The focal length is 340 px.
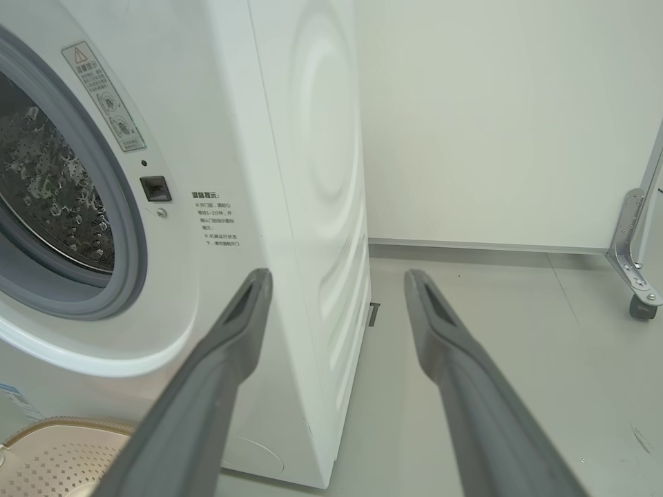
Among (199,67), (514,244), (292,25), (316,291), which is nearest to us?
(199,67)

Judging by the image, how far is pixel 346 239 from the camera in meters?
0.558

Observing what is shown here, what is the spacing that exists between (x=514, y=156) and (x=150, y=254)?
780mm

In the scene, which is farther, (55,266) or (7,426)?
(7,426)

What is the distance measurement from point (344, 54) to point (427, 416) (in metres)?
0.610

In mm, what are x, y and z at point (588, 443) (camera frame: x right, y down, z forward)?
(408, 310, 511)

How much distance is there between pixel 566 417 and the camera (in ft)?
1.818

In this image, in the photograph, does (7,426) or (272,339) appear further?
(7,426)

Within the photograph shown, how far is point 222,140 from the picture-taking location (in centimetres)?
23.0

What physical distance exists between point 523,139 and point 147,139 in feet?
2.537

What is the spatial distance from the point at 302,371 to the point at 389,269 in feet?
2.237

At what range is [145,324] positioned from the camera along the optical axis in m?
0.378

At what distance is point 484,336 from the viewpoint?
738mm

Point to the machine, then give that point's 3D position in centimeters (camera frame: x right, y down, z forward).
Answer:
(296,173), at (-3.5, -7.2, 32.8)

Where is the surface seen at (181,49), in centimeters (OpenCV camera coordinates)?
(-9.2, -12.1, 20.9)

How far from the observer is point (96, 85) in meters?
0.250

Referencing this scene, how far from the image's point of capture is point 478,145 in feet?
2.606

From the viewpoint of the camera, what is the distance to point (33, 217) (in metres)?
0.458
